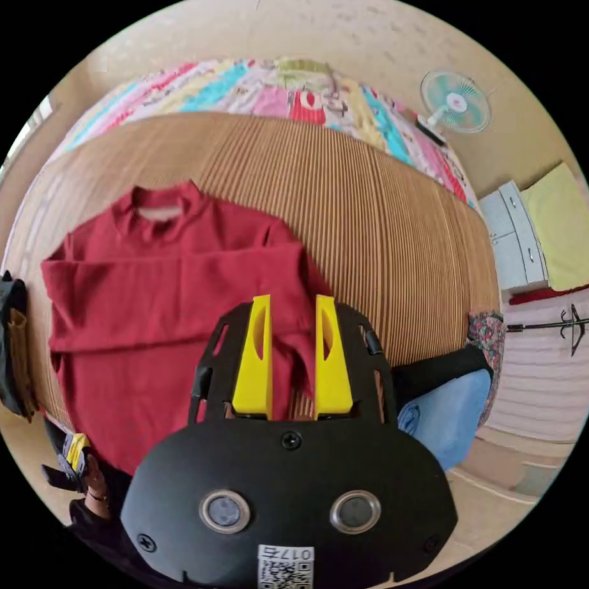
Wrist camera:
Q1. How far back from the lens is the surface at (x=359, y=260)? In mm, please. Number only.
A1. 322

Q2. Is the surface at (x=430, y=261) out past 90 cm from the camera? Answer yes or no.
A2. no

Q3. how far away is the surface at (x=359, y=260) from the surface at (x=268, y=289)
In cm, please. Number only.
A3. 18

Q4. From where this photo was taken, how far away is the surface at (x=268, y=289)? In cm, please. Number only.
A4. 25

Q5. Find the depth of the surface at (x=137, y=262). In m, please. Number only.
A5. 0.23

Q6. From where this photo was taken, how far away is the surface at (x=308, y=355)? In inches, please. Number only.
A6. 9

